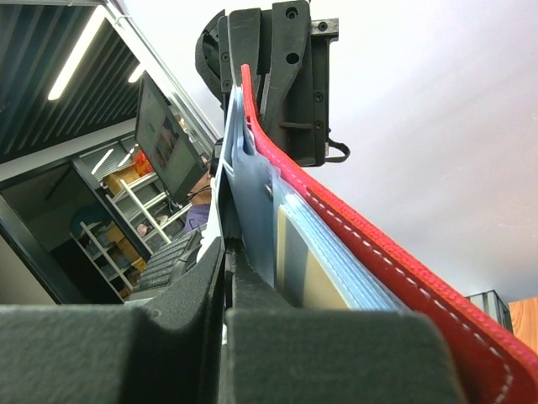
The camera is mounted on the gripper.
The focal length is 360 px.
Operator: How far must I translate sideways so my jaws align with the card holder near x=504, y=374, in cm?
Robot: right by 4.8
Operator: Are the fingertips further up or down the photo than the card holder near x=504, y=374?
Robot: up
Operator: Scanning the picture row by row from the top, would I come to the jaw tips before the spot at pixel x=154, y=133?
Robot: no
